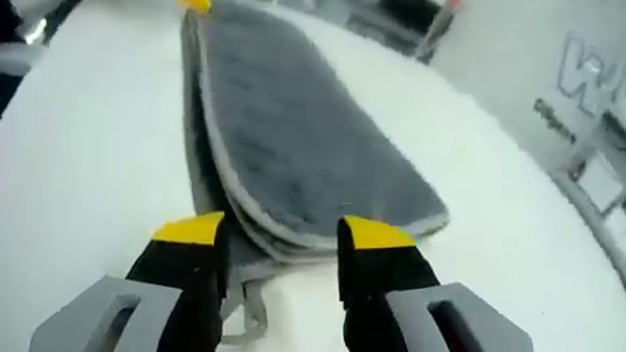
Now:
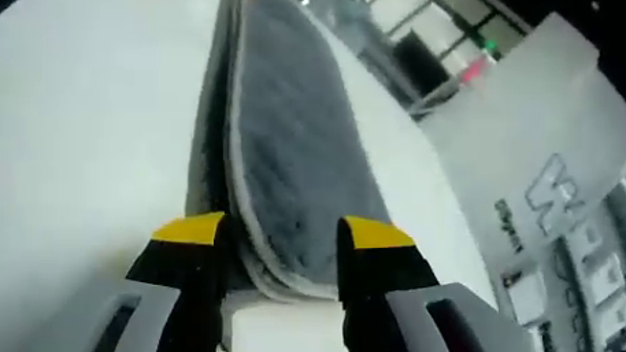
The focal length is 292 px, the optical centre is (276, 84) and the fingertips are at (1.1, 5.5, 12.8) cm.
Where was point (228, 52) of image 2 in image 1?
[195, 71]
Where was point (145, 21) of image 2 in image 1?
[119, 74]
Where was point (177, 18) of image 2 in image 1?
[147, 59]
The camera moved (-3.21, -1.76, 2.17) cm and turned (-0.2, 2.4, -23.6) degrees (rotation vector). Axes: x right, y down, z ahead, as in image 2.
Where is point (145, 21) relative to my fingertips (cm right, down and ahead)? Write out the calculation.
In image 1: (119, 74)
Lens distortion: too large to triangulate
Estimated depth ≈ 19.2 cm
Right of the camera ≈ -9.4 cm
Down from the camera ≈ -4.6 cm
Offset = (right, down, depth) - fingertips = (-9.4, -4.6, 19.2) - (1.1, 5.5, 12.8) = (-10.5, -10.1, 6.4) cm
Is that point where the fingertips would close? no
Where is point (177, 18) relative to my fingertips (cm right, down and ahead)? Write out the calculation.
In image 1: (147, 59)
Lens distortion: too large to triangulate
Estimated depth ≈ 22.6 cm
Right of the camera ≈ -8.2 cm
Down from the camera ≈ -5.5 cm
Offset = (right, down, depth) - fingertips = (-8.2, -5.5, 22.6) - (1.1, 5.5, 12.8) = (-9.3, -11.0, 9.8) cm
Is that point where the fingertips would close? no
